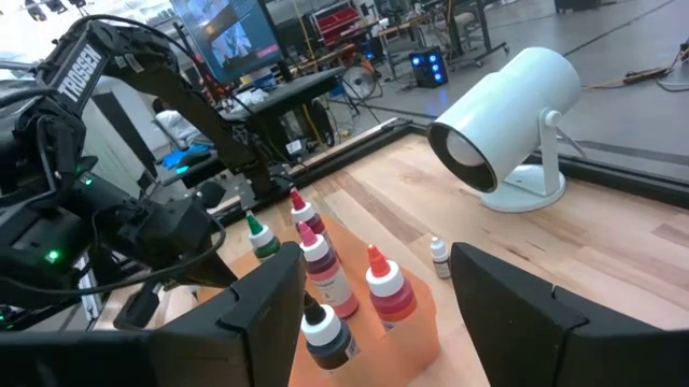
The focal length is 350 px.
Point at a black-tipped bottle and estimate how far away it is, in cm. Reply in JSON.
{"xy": [331, 344], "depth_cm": 25.3}
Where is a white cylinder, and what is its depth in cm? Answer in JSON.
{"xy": [493, 116], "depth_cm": 37.3}
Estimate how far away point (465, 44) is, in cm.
427.7
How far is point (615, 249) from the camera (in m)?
0.33
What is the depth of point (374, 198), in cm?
61.4
